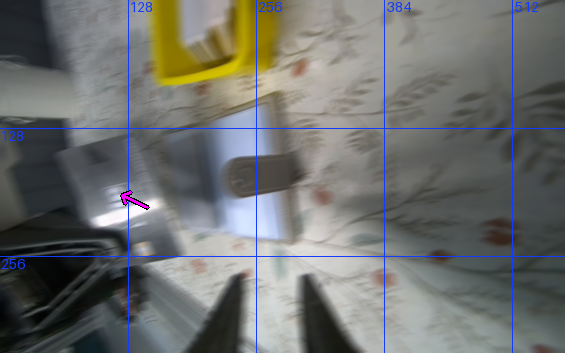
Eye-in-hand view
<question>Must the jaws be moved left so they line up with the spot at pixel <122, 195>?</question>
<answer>Yes.</answer>
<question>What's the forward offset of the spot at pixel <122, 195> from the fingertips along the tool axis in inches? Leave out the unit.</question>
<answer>1.9</answer>
